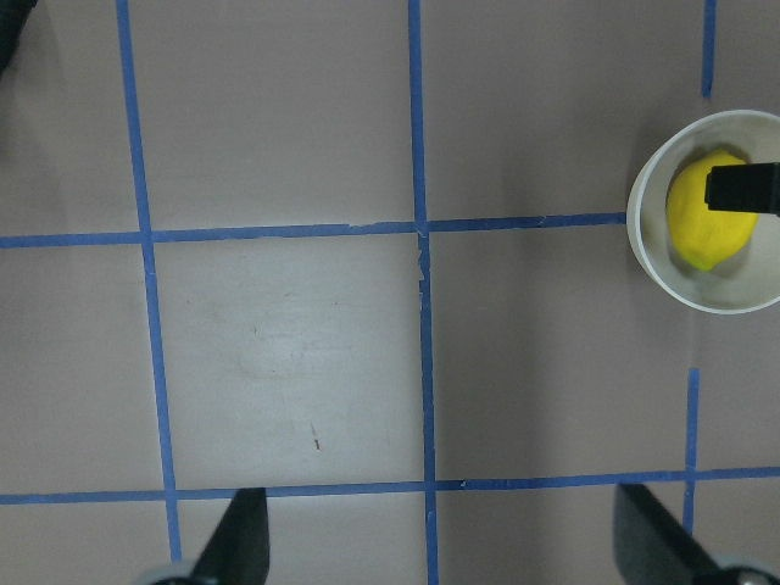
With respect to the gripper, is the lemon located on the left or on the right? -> I'm going with right.
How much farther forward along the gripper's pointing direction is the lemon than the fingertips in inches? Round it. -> It's 11 inches.
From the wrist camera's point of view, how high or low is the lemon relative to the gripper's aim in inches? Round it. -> Go 3 inches up.
